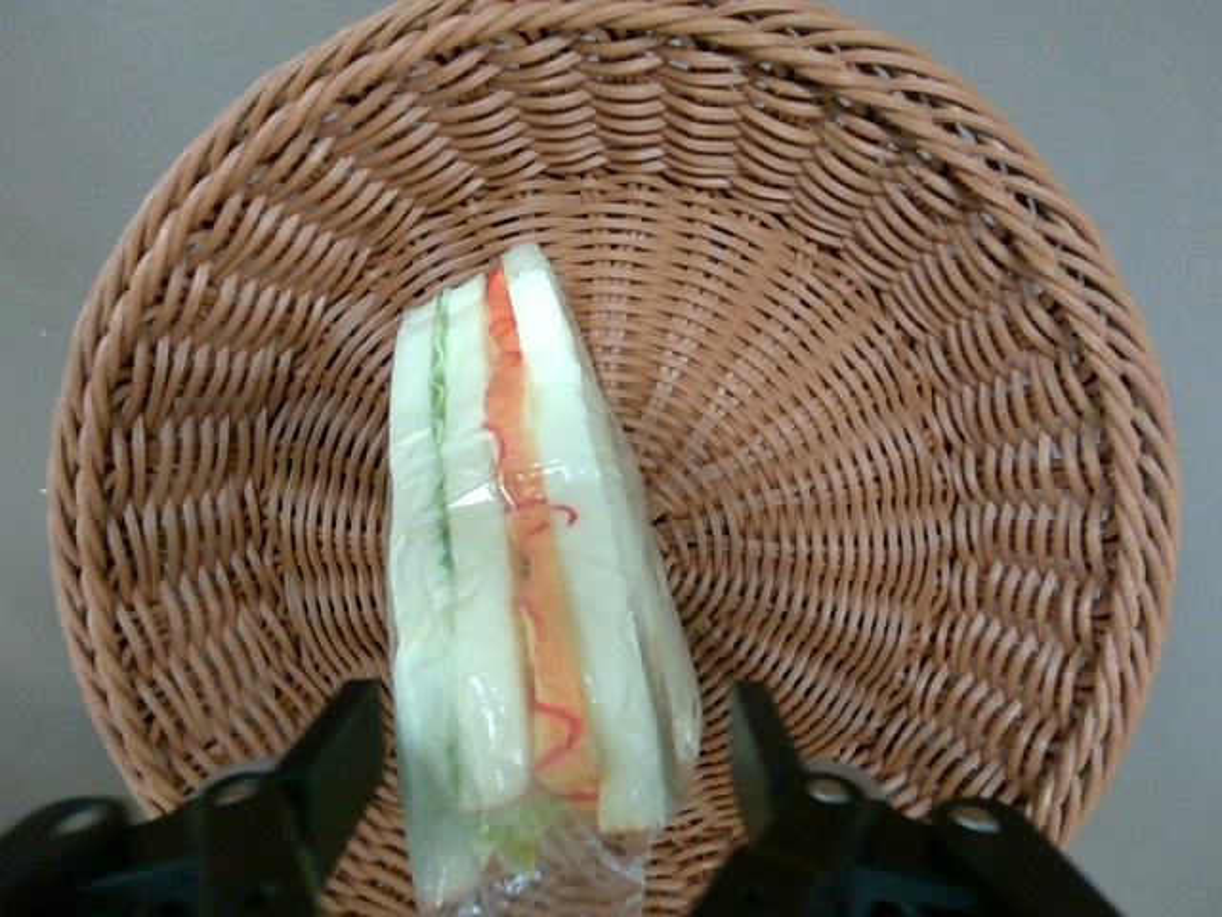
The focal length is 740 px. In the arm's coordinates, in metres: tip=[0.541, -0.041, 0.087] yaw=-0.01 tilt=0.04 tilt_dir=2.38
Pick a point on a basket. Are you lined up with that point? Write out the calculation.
Basket: at (898, 461)
Spot straight below the gripper: (561, 705)
Gap right in the picture ≈ 0.098 m
Gap up in the picture ≈ 0.044 m
Picture right, in the arm's axes = (cos(yaw), sin(yaw)) = (cos(-0.01), sin(-0.01)) = (1.000, -0.010)
Picture up, in the arm's axes = (-sin(yaw), cos(yaw)) = (0.010, 1.000)
Move = gap right · picture right + gap up · picture up = 0.098 · (1.000, -0.010) + 0.044 · (0.010, 1.000) = (0.098, 0.043) m
Target = tip + move = (0.541, -0.041) + (0.098, 0.043) = (0.639, 0.002) m
Distance to move = √(0.098² + 0.043²) = 0.107 m
Lined up (within 0.02 m)? 0.107 ≥ 0.02, so no
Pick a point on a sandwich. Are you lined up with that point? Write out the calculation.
Sandwich: at (526, 612)
Spot straight below the gripper: (561, 705)
Gap right in the picture ≈ -0.003 m
Gap up in the picture ≈ 0.029 m
Picture right, in the arm's axes = (cos(yaw), sin(yaw)) = (cos(-0.01), sin(-0.01)) = (1.000, -0.010)
Picture up, in the arm's axes = (-sin(yaw), cos(yaw)) = (0.010, 1.000)
Move = gap right · picture right + gap up · picture up = -0.003 · (1.000, -0.010) + 0.029 · (0.010, 1.000) = (-0.003, 0.029) m
Target = tip + move = (0.541, -0.041) + (-0.003, 0.029) = (0.538, -0.012) m
Distance to move = √((-0.003)² + 0.029²) = 0.029 m
Lined up (within 0.02 m)? 0.029 ≥ 0.02, so no
